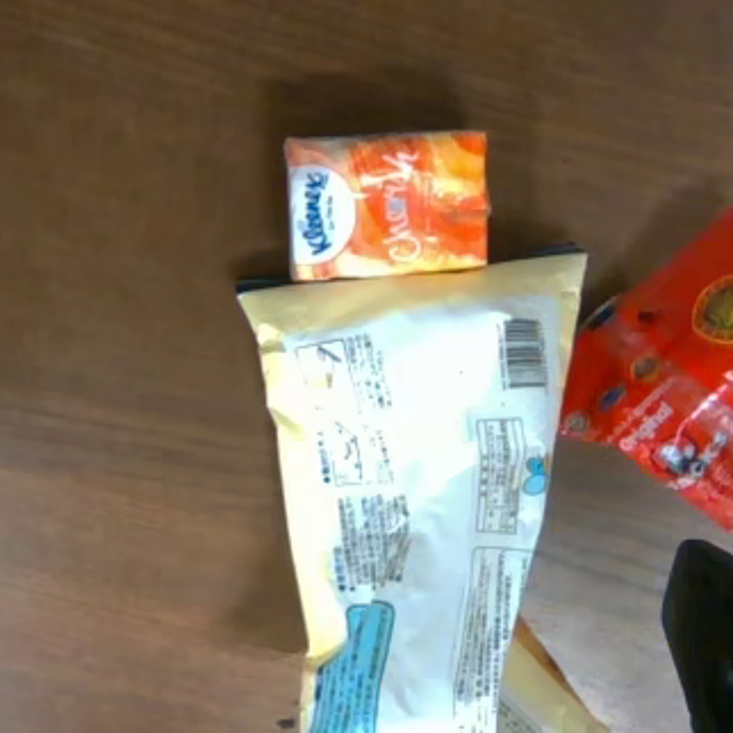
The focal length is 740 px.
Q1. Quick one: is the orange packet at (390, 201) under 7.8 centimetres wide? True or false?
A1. True

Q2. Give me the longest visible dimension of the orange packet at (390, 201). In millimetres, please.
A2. 73 millimetres

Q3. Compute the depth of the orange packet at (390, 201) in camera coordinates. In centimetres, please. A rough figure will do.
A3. 27 centimetres

